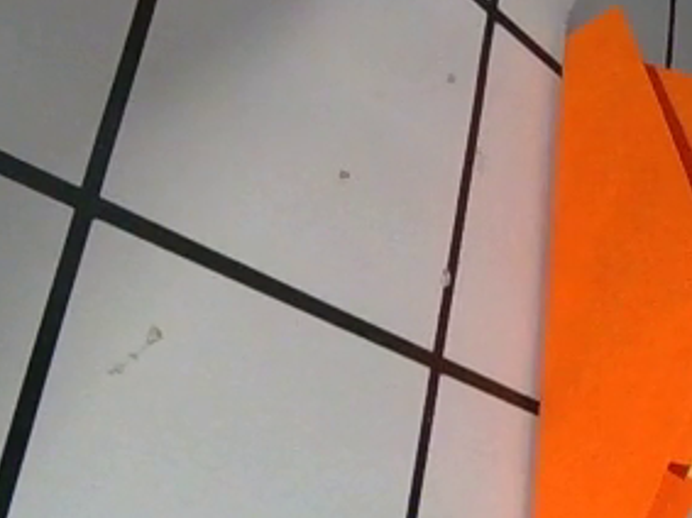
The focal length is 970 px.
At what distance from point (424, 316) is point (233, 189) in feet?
0.206

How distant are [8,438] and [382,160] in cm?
10.8

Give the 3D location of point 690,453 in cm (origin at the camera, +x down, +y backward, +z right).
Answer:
(4.9, -24.2, 8.6)

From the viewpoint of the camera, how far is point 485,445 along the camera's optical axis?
245mm

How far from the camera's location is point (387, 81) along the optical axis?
0.754 ft

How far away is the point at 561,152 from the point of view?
11.00 inches

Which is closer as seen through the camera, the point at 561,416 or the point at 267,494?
the point at 267,494

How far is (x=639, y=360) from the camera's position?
24.4cm

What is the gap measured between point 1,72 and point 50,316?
0.041 metres

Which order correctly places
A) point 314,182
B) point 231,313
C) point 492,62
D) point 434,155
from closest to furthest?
point 231,313
point 314,182
point 434,155
point 492,62

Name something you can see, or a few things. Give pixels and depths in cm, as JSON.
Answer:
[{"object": "plane", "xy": [632, 384], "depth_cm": 24.4}]

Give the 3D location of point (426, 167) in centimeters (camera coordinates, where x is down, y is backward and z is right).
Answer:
(-2.3, -23.8, 2.0)

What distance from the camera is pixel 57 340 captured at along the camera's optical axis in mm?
163

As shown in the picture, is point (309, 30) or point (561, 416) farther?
point (561, 416)

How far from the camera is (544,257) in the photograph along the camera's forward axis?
0.271m

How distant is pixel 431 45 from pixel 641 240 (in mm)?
74

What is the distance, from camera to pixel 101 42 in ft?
0.570

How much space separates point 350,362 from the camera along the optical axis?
0.697ft
